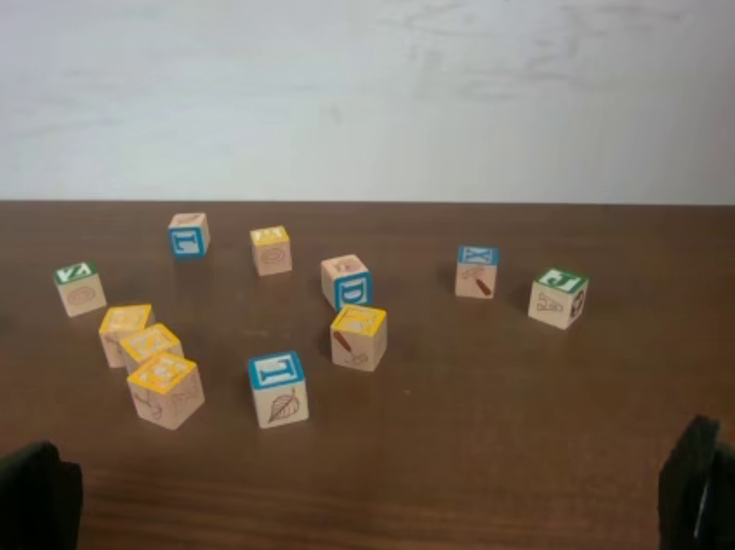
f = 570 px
Q1. Tell me the sideways offset of the block at x=278, y=384 relative to the end effector.
A. right 37 mm
B. left 37 mm
A1. B

Q2. Estimate how much forward motion is left before the fingertips draw level with the block at x=278, y=384.
A. 301 mm
B. 196 mm
A2. B

